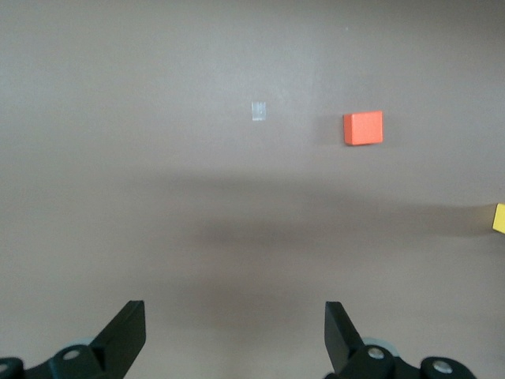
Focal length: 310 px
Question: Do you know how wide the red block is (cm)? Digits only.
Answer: 6.2

